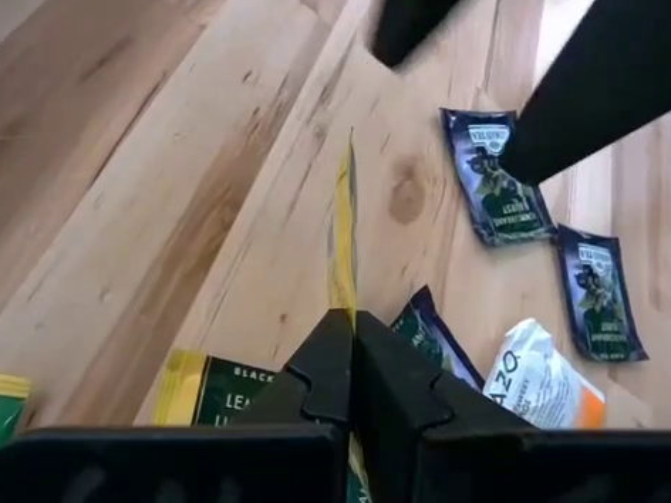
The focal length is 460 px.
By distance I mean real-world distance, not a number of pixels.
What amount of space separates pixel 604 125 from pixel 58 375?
145 mm

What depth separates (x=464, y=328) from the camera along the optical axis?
0.21 m

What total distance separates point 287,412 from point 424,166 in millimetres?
184

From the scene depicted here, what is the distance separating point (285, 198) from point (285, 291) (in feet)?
0.12

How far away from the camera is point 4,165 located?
12.8 cm

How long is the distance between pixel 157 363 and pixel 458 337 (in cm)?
12.9

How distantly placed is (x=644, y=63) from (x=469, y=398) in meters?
0.07

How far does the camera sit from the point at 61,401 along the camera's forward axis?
0.391 ft

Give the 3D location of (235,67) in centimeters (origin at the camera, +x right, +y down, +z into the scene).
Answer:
(-4.0, -7.3, 18.2)

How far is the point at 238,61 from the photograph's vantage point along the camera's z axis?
0.602 feet

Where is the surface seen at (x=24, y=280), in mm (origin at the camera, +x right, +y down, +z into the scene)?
(-86, 8, 122)

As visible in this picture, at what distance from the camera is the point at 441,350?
192 millimetres

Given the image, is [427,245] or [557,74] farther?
[427,245]

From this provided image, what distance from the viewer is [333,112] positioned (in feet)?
0.67

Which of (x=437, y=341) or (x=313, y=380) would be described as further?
(x=437, y=341)

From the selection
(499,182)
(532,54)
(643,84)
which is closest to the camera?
(643,84)

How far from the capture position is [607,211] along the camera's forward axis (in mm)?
313

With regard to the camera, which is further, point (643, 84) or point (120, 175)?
point (120, 175)

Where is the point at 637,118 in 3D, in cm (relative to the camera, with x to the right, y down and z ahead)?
(6.2, -2.7, 9.6)

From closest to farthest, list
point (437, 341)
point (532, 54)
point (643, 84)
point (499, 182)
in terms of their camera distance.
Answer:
point (643, 84), point (437, 341), point (499, 182), point (532, 54)

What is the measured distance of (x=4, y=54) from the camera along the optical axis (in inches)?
5.36

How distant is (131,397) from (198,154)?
0.276 ft

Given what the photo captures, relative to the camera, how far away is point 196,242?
0.501 feet
